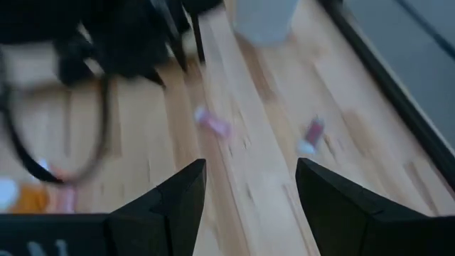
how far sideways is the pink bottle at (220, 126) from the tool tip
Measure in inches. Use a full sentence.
Lining my fingers up with the pink bottle at (220, 126) takes a sideways move of 1.2 inches to the left.
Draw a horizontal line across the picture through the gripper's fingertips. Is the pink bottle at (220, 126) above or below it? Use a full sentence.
The pink bottle at (220, 126) appears above the gripper's fingertips in the picture.
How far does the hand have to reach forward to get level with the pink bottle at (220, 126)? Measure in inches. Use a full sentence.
The pink bottle at (220, 126) lies ahead of the gripper tips, along the gripper axis, by 11.4 inches.
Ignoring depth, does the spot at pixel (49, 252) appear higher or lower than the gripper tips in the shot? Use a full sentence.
The spot at pixel (49, 252) is lower in the shot.
